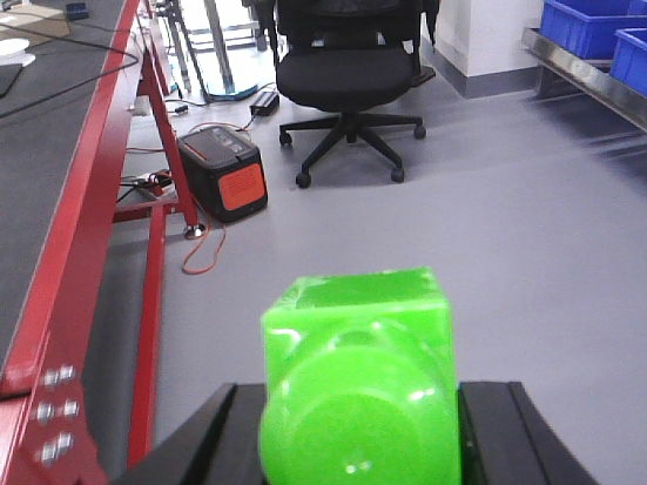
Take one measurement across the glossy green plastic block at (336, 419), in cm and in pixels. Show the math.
True size ≈ 3.0 cm
Edges: (260, 423), (458, 413)
Size in the image = sqrt((458 - 260)^2 + (423 - 413)^2) = 198 px
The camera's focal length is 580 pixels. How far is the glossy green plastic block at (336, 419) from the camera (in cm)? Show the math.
Distance = focal length * true size / size in the image = 580 * 3.0 / 198 = 8.8 cm
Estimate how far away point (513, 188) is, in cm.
222.1
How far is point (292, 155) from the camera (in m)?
2.51
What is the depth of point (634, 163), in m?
2.31
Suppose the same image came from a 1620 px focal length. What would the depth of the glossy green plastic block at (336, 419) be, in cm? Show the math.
Distance = focal length * true size / size in the image = 1620 * 3.0 / 198 = 24.5 cm
